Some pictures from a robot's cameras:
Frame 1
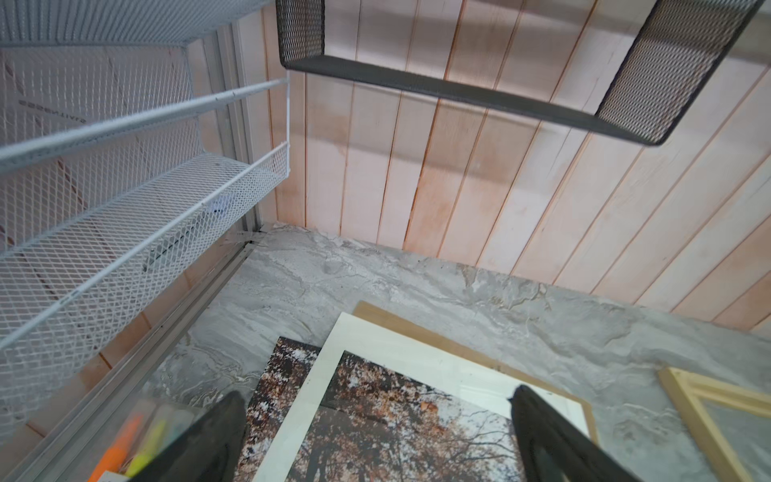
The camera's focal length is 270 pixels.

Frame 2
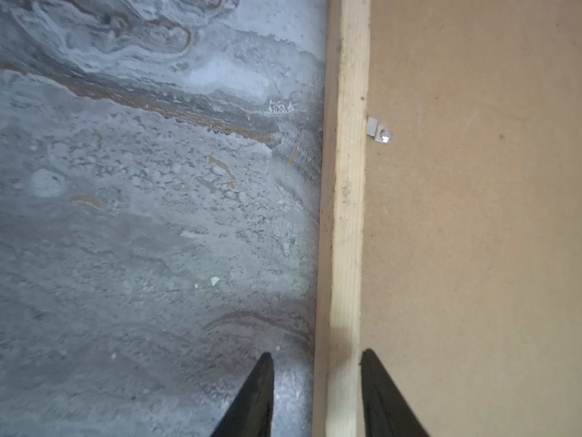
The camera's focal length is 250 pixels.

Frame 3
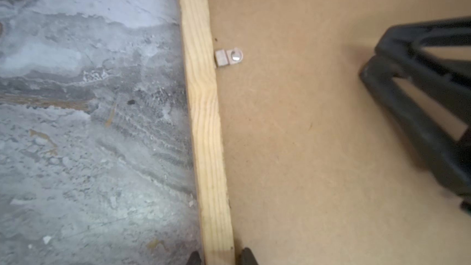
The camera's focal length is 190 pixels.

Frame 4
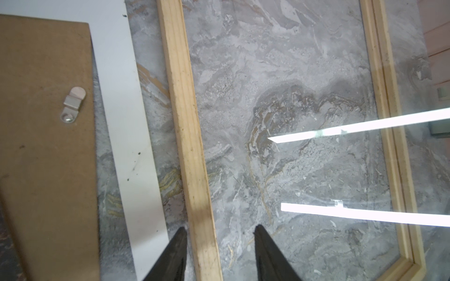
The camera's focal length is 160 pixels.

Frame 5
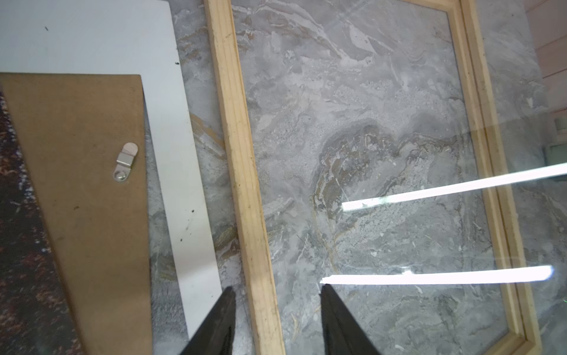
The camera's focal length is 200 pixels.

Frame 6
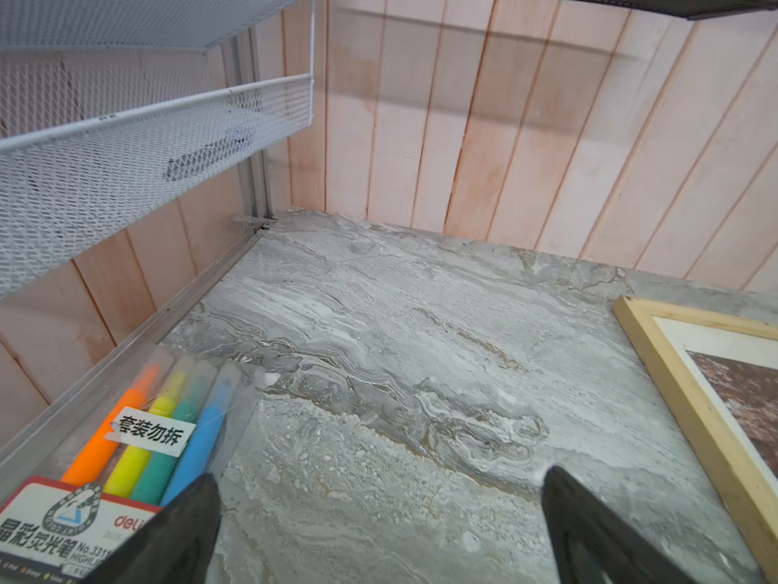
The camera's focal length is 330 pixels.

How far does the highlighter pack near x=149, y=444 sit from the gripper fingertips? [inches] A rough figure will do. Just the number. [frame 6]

7

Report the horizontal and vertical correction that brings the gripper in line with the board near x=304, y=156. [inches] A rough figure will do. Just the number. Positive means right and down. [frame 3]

[2, -2]

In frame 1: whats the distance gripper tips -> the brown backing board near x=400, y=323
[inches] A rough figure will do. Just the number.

11

